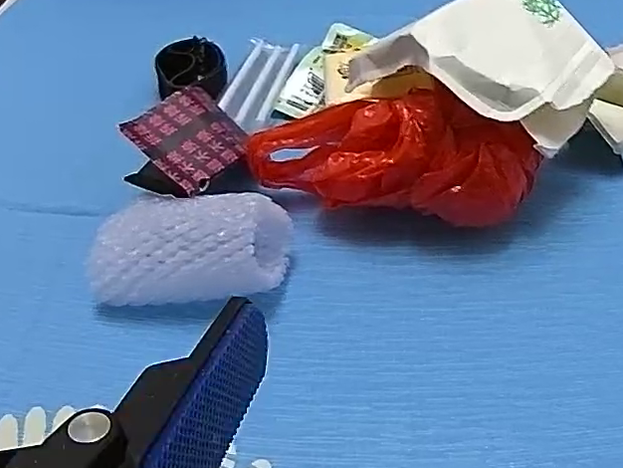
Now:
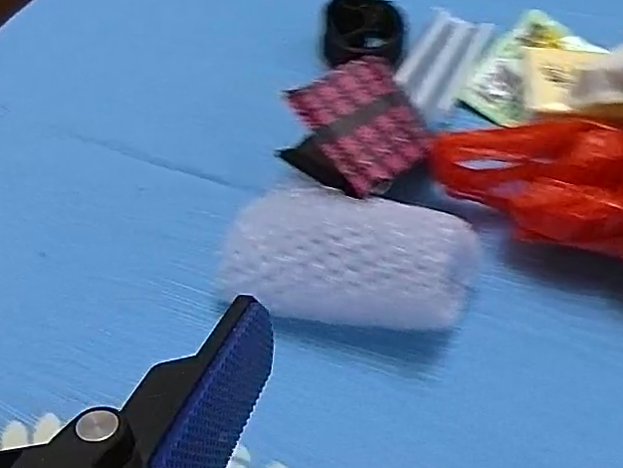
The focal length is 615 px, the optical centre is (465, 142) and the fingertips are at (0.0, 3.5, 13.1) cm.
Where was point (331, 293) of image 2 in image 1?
[172, 273]
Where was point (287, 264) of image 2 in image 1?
[136, 257]
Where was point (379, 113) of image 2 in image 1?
[199, 129]
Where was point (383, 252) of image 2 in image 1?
[205, 230]
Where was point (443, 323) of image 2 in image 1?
[268, 284]
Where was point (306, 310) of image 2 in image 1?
[158, 293]
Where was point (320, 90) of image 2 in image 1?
[149, 119]
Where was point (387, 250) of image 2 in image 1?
[208, 228]
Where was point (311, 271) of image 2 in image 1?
[155, 258]
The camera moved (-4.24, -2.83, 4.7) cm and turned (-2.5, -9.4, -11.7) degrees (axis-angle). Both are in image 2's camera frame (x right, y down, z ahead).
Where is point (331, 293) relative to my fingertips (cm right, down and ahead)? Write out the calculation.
Match in image 1: (172, 273)
Lens distortion: noticeable, but triangulation still works here
With the camera's turn undone = (172, 273) rotated by (2.5, 9.4, 11.7) degrees = (273, 190)
Parallax in y = 190 − 293 = -103 px
Pixels from centre = 190 − 142 = 48 px
Depth = (focal length × move down − pixels from centre × move ahead) / parallax = (615 × (-2.83) − 48 × 4.7) / (-103) = (-1740.45 − 225.6) / (-103) = -1966.05 / (-103) = 19.1 cm
Right of the camera ≈ -4.3 cm
Down from the camera ≈ 4.9 cm
Offset = (right, down, depth) − fingertips = (-4.3, 4.9, 19.1) − (0.0, 3.5, 13.1) = (-4.3, 1.4, 6.0) cm
Would closing now pinch that exact spot? no
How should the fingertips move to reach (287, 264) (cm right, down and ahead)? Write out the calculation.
Match in image 1: (136, 257)
Lens distortion: noticeable, but triangulation still works here
With the camera's turn undone = (136, 257) rotated by (2.5, 9.4, 11.7) degrees = (245, 169)
Parallax in y = 169 − 264 = -95 px
Pixels from centre = 169 − 142 = 27 px
Depth = (focal length × move down − pixels from centre × move ahead) / parallax = (615 × (-2.83) − 27 × 4.7) / (-95) = (-1740.45 − 126.9) / (-95) = -1867.35 / (-95) = 19.7 cm
Right of the camera ≈ -6.0 cm
Down from the camera ≈ 4.1 cm
Offset = (right, down, depth) − fingertips = (-6.0, 4.1, 19.7) − (0.0, 3.5, 13.1) = (-6.0, 0.6, 6.6) cm
Would closing now pinch that exact spot? no
